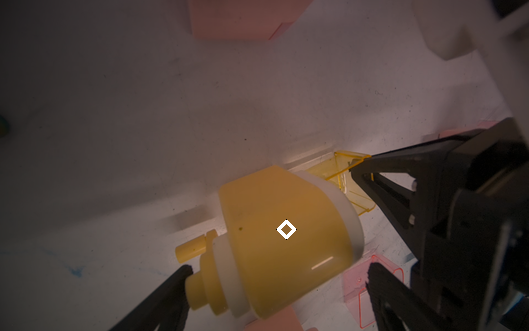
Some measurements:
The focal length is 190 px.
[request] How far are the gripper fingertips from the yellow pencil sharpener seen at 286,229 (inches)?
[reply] 1.1
